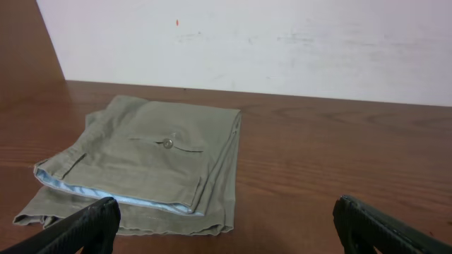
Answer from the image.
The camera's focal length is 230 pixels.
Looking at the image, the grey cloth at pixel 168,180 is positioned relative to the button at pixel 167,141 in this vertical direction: down.
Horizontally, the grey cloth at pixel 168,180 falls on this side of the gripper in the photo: left
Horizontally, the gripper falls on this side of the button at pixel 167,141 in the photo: right
